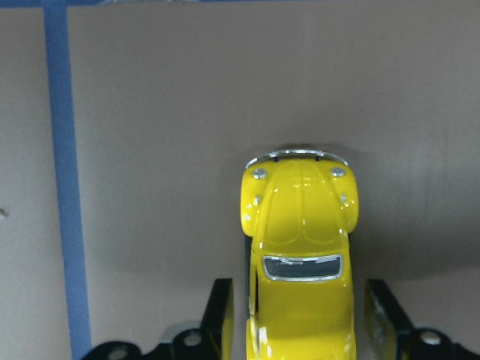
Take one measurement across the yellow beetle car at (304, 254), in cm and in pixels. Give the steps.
Actual size: about 3.8 cm
Edges: (248, 254), (348, 254)
Size in pixels = 348 - 248 = 100 px
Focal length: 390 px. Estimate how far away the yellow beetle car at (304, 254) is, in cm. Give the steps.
Depth = focal length * actual size / size in pixels = 390 * 3.8 / 100 = 14.8 cm
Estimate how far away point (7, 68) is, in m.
0.166
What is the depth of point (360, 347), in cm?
10.6
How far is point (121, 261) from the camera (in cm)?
17.5
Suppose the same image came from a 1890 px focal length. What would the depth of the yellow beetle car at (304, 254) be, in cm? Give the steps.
Depth = focal length * actual size / size in pixels = 1890 * 3.8 / 100 = 71.8 cm
